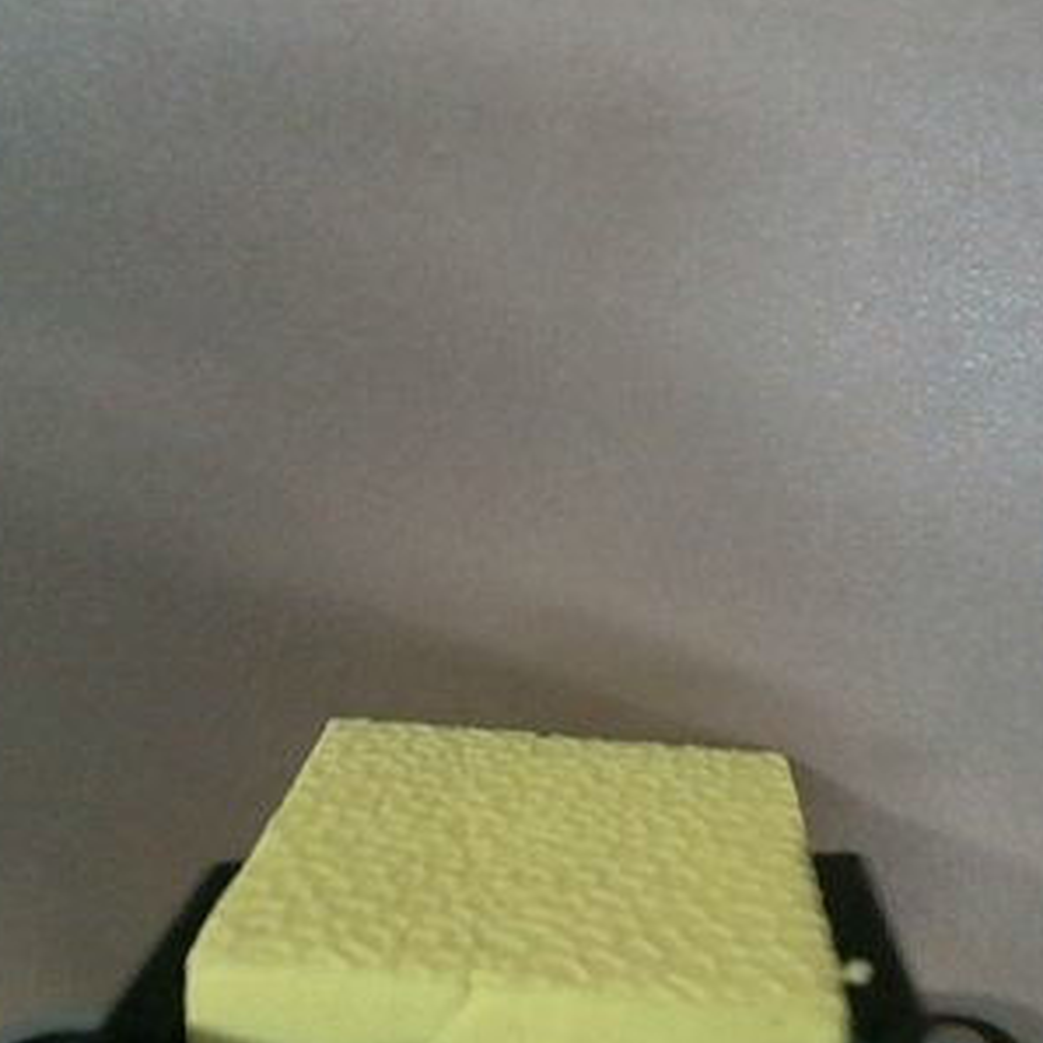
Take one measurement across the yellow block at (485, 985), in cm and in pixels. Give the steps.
Real span ≈ 5.7 cm
Opposite edges: (187, 985), (838, 985)
Span in the image = 838 - 187 = 651 px
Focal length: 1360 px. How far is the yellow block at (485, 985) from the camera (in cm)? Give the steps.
Distance = focal length · real span / span in the image = 1360 · 5.7 / 651 = 11.9 cm
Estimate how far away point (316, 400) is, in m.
0.168
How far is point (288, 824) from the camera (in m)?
0.144
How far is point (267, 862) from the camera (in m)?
0.135
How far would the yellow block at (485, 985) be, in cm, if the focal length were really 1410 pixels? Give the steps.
Distance = focal length · real span / span in the image = 1410 · 5.7 / 651 = 12.3 cm
